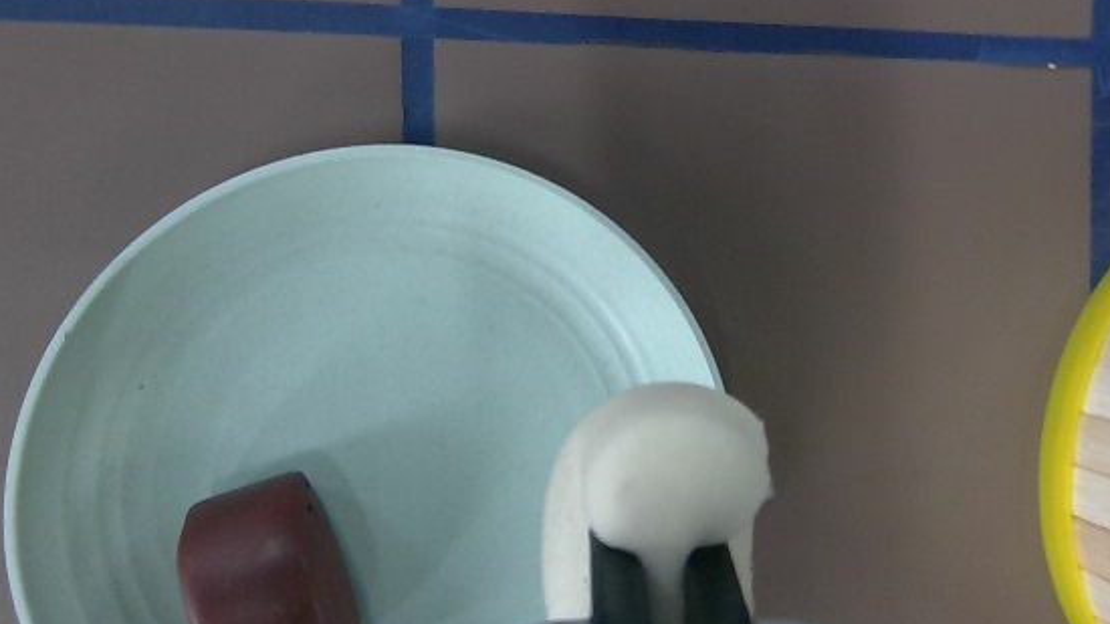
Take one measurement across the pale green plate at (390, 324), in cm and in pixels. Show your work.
True size ~ 19.4 cm
Opposite edges: (6, 484), (713, 368)
Size in pixels = sqrt((713 - 6)**2 + (484 - 368)**2) = 716 px
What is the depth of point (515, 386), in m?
0.290
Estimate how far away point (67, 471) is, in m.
0.254
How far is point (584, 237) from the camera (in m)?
0.276
